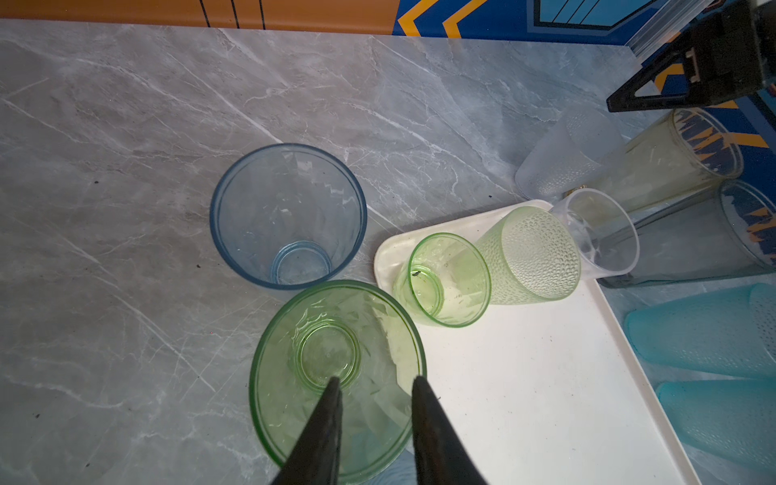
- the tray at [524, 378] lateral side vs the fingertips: right
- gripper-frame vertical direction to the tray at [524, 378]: down
